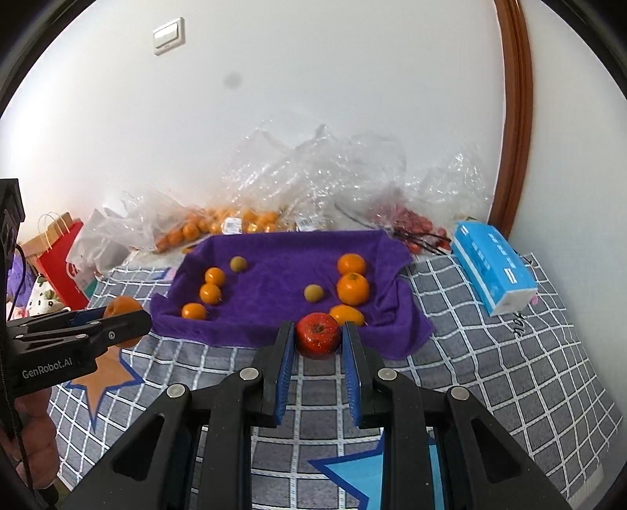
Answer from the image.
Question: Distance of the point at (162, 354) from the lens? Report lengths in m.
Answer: Approximately 0.27 m.

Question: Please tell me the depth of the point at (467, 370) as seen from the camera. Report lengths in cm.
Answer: Depth: 22 cm.

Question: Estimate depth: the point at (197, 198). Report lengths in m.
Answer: It's roughly 0.55 m from the lens.

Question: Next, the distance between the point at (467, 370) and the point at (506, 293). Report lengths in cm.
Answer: Around 11 cm, point to point.

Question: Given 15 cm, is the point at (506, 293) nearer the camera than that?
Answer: no

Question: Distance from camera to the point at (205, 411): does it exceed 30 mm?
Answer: yes

